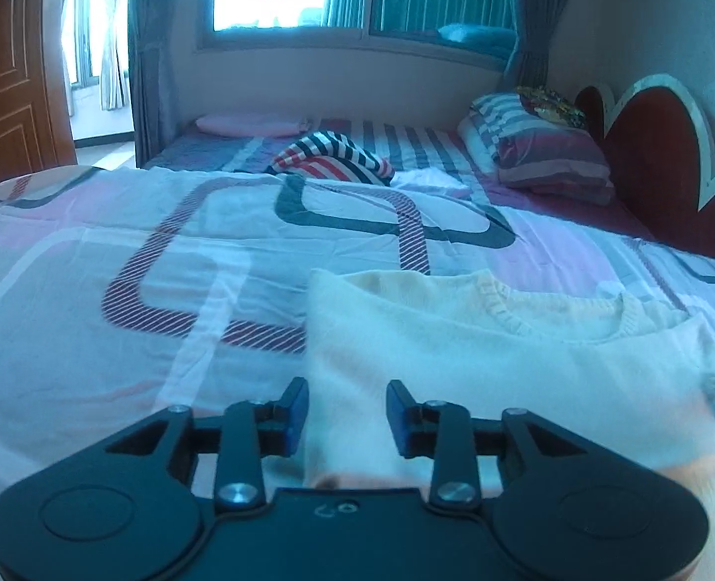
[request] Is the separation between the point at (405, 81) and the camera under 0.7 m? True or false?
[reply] False.
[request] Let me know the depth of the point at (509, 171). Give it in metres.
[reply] Approx. 1.20 m.
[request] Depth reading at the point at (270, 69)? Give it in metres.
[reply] Approx. 1.55 m.
